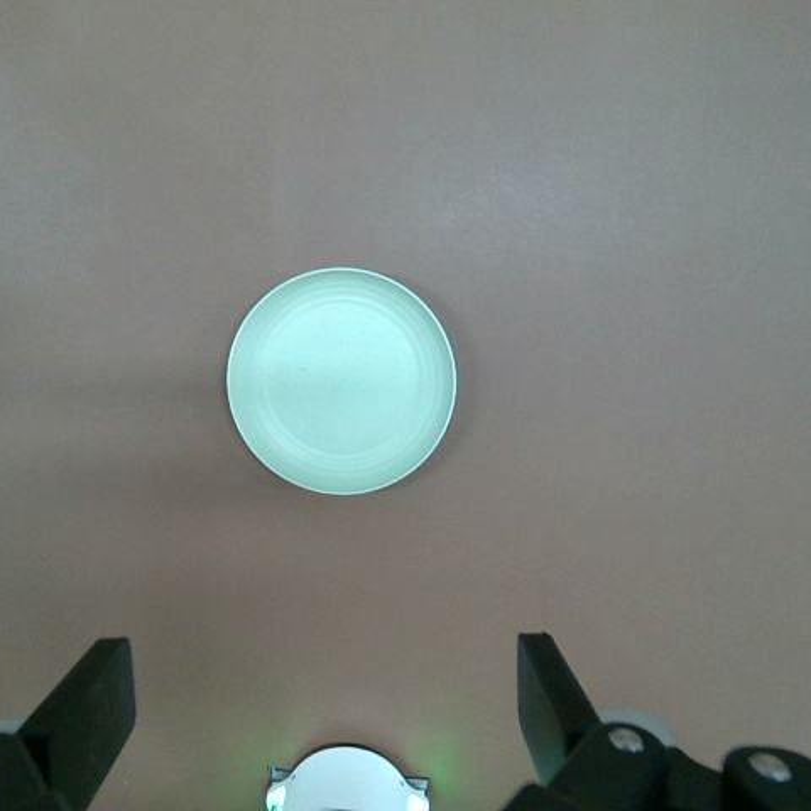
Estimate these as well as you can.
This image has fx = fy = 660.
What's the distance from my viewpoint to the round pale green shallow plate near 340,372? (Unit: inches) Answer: 25.7in
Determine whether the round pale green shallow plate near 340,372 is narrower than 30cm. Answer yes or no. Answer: Yes
